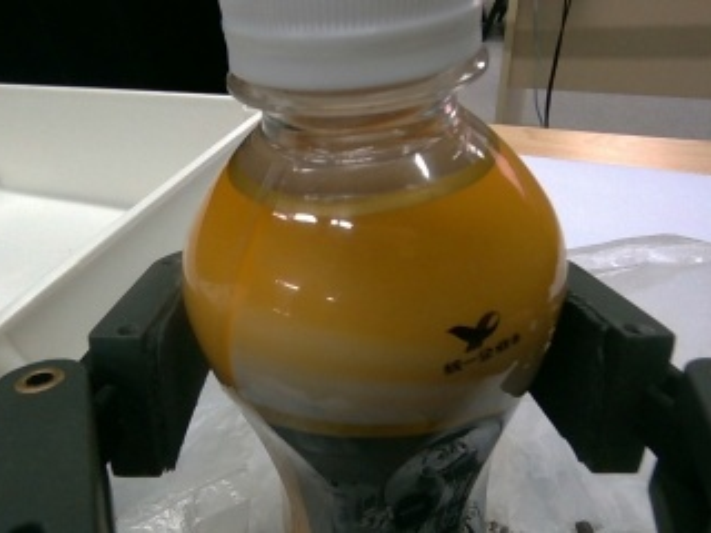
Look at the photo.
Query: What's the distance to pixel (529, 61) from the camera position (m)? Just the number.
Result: 1.350
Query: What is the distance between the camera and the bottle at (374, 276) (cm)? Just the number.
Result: 6.1
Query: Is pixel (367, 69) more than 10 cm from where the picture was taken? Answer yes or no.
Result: no
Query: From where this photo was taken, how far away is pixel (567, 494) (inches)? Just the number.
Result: 6.2
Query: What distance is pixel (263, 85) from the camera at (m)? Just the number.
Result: 0.064
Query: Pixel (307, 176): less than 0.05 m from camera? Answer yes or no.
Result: no
